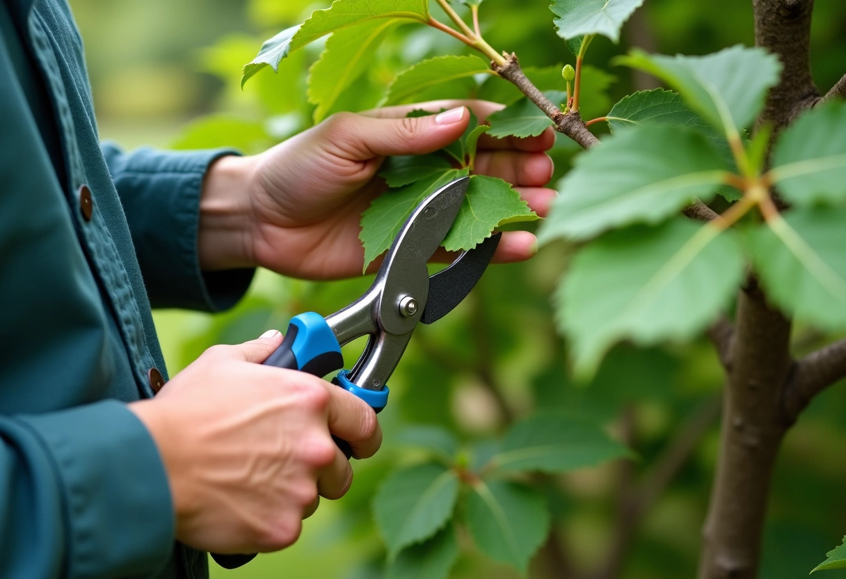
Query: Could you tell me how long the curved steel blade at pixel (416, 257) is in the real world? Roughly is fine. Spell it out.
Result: Seventy-nine millimetres.
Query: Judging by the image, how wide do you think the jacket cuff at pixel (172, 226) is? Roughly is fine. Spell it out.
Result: One hundred millimetres.
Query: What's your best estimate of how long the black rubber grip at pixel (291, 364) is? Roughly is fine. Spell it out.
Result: One hundred ten millimetres.
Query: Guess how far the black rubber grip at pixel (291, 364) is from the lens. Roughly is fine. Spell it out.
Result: Four hundred eighty-eight millimetres.
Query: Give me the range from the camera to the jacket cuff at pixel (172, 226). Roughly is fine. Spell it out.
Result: Six hundred thirty-three millimetres.
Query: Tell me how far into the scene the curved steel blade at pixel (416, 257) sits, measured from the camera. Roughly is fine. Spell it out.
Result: Five hundred twenty-one millimetres.
